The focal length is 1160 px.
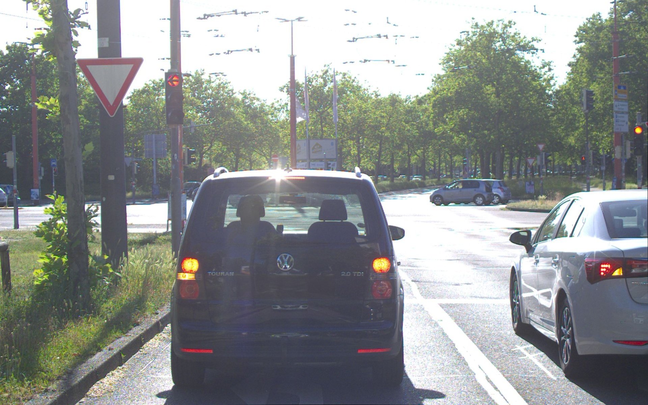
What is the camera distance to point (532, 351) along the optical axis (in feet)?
35.0

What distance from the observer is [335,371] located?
817cm

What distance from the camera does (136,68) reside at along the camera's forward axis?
47.7 feet

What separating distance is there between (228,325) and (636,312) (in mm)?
2870

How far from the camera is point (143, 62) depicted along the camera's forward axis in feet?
47.6

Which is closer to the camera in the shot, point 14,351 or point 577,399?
point 577,399

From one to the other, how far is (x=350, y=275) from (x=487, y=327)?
4.73m

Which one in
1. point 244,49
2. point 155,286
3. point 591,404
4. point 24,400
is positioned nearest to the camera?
point 24,400

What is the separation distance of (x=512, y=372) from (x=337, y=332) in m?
2.03

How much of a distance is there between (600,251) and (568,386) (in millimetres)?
1174

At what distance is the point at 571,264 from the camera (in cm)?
920

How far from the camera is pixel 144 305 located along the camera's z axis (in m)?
12.9

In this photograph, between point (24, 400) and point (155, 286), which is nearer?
point (24, 400)

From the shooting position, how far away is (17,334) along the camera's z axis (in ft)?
31.3

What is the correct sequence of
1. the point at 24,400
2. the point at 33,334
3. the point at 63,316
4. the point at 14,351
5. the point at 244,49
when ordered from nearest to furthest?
the point at 24,400
the point at 14,351
the point at 33,334
the point at 63,316
the point at 244,49

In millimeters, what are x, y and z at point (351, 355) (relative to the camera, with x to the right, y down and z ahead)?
(203, 1086, 8037)

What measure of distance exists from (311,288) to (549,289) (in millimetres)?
3001

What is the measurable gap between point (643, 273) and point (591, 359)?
924mm

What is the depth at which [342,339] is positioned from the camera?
7.93 meters

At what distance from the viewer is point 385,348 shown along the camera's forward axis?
26.0 ft

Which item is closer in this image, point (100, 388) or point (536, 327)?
point (100, 388)

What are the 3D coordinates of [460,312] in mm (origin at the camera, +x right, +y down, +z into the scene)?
(1655, 1349, 13794)

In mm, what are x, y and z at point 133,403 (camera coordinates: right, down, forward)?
(-1323, 1428, 8118)
